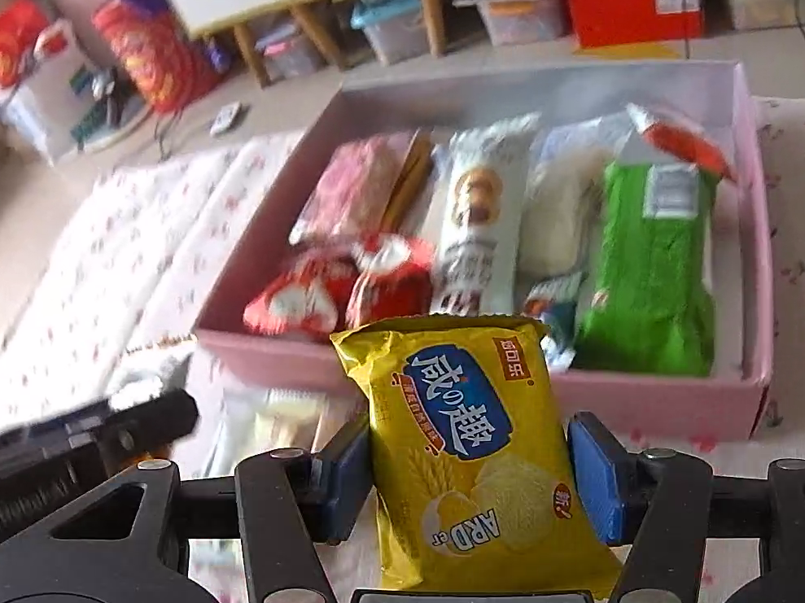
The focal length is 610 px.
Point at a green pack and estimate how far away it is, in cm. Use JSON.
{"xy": [651, 319], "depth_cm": 21.1}
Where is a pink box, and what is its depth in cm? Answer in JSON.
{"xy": [719, 407], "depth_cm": 19.3}
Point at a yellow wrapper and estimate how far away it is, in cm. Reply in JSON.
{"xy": [479, 502], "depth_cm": 11.7}
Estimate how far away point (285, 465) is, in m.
0.09
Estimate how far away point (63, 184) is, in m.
1.42
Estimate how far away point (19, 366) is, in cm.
37.3
